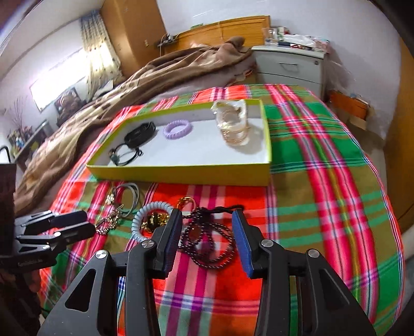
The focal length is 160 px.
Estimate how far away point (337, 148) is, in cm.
16.2
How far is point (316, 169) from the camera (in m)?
0.152
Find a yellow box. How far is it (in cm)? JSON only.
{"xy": [181, 175], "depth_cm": 16.7}
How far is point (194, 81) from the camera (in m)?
0.594
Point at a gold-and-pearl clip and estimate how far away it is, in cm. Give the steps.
Location: (233, 124)
Edges: (216, 123), (248, 121)
Apparent span = sqrt((248 - 216)^2 + (123 - 121)^2) = 32 px
Real span: about 3.9 cm
Distance = focal length * real span / apparent span = 160 * 3.9 / 32 = 19.5 cm
